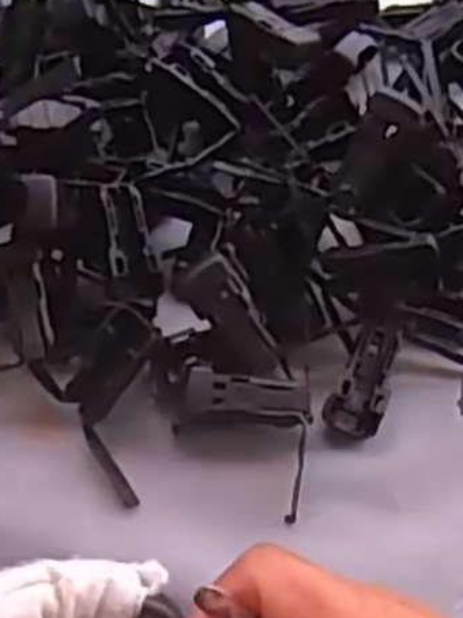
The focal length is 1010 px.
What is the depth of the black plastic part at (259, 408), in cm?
36.9
